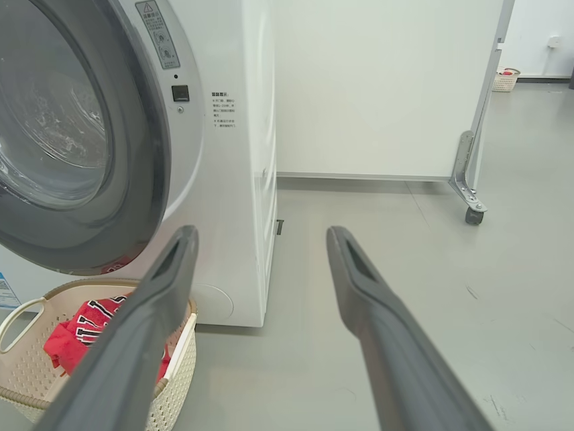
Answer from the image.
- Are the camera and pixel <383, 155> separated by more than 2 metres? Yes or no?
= no
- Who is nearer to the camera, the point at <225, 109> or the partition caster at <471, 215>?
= point at <225, 109>
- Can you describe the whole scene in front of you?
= A white front-loading laundry machine stands on the left with its round door swung open, and a cream basket holding red fabric sits on the floor below it. Behind is a white panel on a wheeled metal frame, and another basket is visible in the far background on the smooth grey floor. My two grey gripper fingers reach in from the bottom of the view.
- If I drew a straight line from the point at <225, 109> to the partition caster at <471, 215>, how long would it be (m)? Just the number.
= 0.854
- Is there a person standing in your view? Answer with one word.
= No
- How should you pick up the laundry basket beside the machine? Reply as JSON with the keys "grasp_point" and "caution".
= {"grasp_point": "the rim or the looped handle on the side", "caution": "lift slowly and keep it level so the contents don't spill"}
